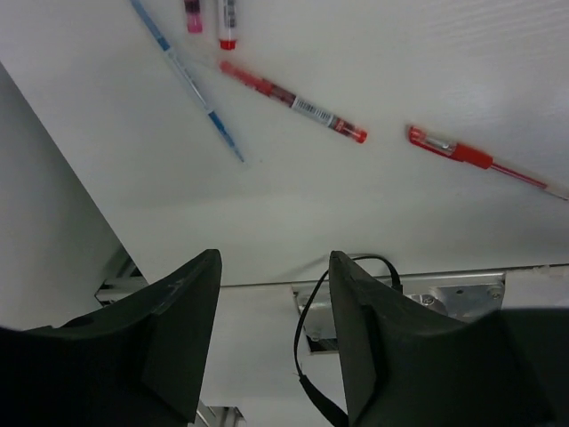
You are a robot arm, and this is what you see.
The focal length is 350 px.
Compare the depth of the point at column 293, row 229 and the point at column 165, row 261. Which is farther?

The point at column 165, row 261.

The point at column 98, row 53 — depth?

About 238 millimetres.

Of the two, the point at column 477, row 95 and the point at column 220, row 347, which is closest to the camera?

The point at column 477, row 95.

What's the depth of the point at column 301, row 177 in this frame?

About 281 millimetres.

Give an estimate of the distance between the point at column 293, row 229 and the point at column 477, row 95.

About 174 millimetres.

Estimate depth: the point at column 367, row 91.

About 233 millimetres.

